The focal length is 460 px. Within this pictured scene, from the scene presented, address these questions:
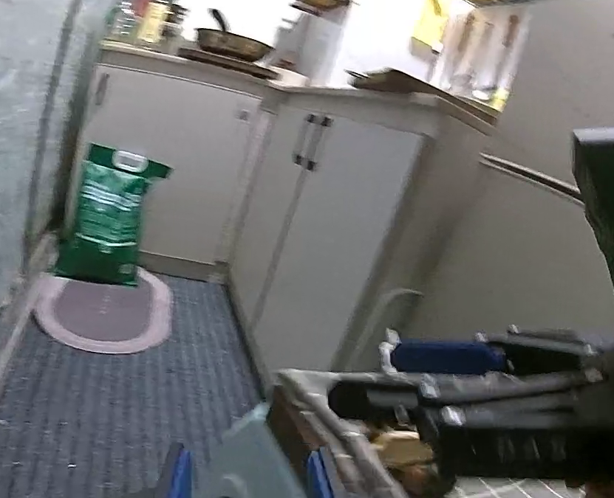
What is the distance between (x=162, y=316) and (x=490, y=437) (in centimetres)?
123.7

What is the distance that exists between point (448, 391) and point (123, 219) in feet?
4.335

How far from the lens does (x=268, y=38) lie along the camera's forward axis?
178.6 cm

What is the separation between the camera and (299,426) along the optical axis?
263 millimetres

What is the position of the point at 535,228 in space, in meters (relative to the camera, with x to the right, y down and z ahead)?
(0.280, -0.037, 0.510)

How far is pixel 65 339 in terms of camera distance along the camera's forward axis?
97.1 centimetres

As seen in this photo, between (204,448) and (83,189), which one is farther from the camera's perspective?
(83,189)

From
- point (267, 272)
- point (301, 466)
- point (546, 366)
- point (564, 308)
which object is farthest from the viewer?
point (267, 272)

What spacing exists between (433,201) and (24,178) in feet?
2.512

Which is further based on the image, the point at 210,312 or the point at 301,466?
the point at 210,312

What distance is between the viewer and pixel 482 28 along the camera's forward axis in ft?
4.516

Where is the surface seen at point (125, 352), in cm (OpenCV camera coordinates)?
(-44.1, 24.2, 101.9)

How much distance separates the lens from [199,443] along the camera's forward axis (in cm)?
82.1

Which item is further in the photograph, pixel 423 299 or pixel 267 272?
pixel 267 272

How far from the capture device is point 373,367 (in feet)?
2.468

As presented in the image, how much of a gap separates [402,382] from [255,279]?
3.664ft

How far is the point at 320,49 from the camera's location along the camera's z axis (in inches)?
63.60

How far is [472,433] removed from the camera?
11.6 cm

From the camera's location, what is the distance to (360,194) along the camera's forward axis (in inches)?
32.05

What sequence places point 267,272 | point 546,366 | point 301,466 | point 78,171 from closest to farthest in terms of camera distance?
1. point 546,366
2. point 301,466
3. point 267,272
4. point 78,171

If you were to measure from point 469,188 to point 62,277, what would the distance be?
1.160m

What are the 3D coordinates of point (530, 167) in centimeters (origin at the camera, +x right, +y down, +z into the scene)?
(29.1, -11.8, 54.0)

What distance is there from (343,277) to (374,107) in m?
0.333
